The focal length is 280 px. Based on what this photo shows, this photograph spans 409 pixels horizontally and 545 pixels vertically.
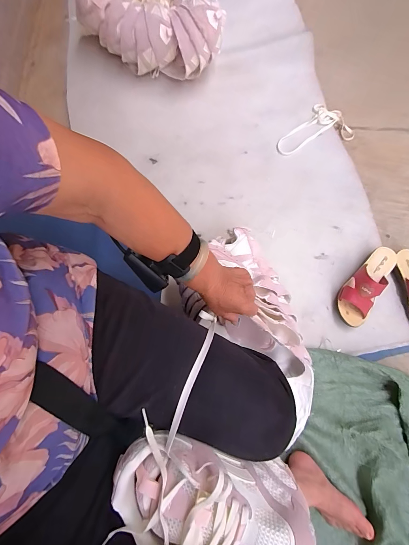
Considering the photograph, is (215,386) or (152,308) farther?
(152,308)

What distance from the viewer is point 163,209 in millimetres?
317

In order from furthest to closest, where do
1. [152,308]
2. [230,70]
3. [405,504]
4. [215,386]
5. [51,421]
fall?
[230,70] → [405,504] → [152,308] → [215,386] → [51,421]

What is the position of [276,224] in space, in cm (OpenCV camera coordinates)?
(20.5, -13.2, 80.3)

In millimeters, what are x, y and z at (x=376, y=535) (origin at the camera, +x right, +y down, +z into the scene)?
(360, 552, 554)

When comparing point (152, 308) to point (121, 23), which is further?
point (121, 23)

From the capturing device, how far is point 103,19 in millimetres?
837

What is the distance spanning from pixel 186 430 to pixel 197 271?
0.632ft

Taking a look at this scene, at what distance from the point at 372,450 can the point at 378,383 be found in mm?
151

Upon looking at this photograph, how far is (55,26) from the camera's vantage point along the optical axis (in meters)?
1.017

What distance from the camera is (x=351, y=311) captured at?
0.705 meters

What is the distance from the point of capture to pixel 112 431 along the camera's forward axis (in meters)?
0.373

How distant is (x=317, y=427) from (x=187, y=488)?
480 millimetres

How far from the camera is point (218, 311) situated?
437 mm

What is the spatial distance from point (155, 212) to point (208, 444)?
272 millimetres

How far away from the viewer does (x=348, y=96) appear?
90.6cm

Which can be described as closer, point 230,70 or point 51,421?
point 51,421

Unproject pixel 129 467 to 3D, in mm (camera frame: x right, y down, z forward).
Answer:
(-82, 215, 302)

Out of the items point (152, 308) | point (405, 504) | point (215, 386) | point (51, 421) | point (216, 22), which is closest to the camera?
point (51, 421)

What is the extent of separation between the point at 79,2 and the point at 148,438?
44.27 inches

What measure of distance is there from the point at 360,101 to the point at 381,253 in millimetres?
518

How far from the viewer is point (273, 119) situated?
90.8 cm

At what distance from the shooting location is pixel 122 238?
1.043 feet
